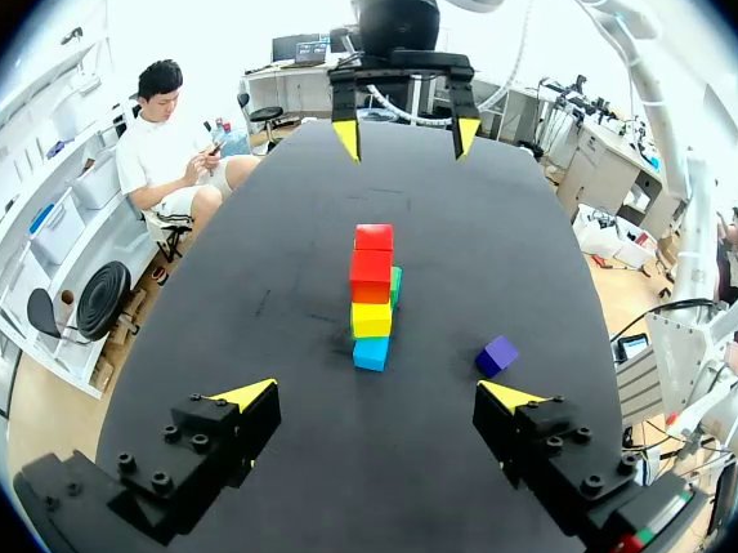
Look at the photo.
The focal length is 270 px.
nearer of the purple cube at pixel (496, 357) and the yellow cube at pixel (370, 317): The yellow cube
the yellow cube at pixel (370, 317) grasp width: 31 millimeters
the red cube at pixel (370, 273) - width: 29 millimeters
